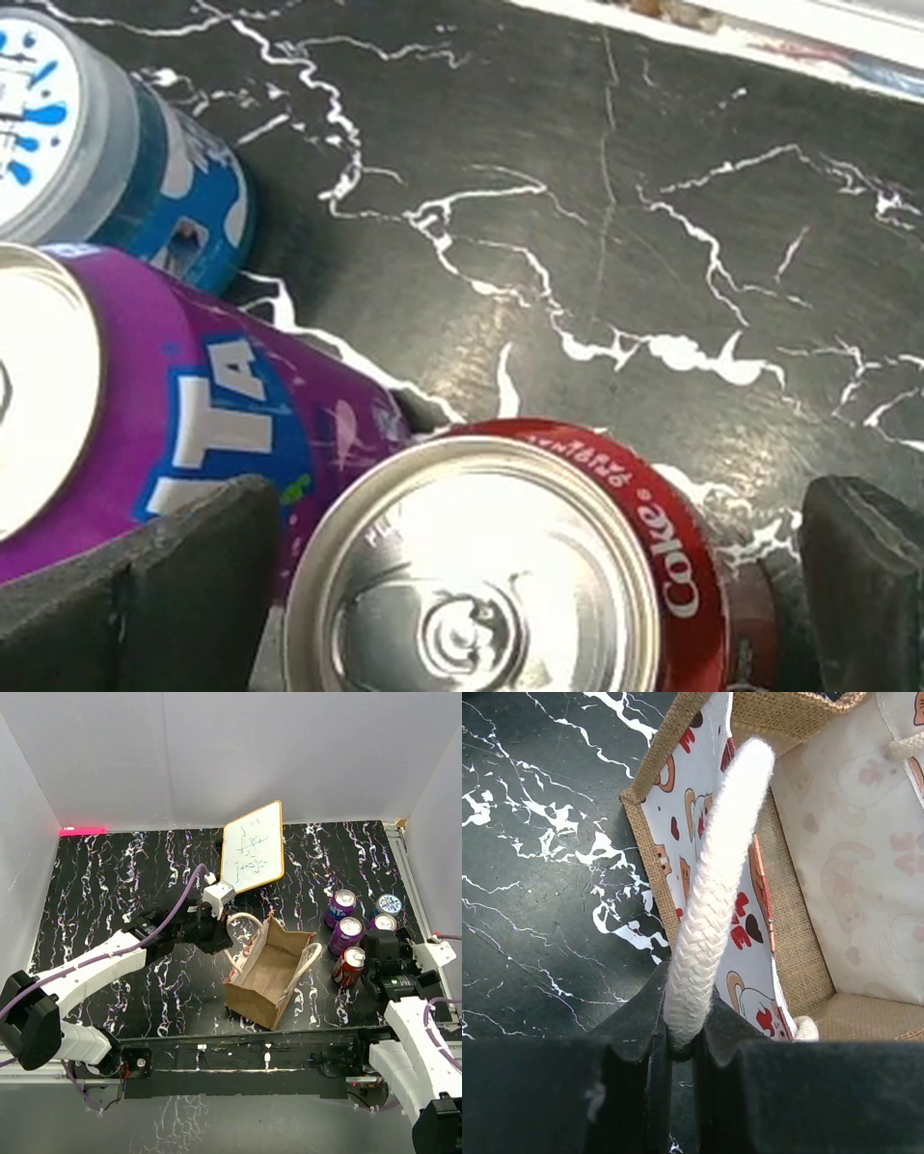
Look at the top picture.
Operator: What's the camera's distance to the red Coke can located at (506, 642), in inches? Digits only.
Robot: 5.0
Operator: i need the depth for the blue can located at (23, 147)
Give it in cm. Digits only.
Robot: 25.1
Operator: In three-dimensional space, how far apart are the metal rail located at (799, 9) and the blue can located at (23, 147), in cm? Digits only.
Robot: 20.4
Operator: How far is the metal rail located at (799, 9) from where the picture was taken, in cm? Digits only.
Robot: 27.5
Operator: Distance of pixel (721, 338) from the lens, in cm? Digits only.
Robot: 24.5
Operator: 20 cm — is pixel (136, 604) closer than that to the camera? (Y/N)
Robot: Y
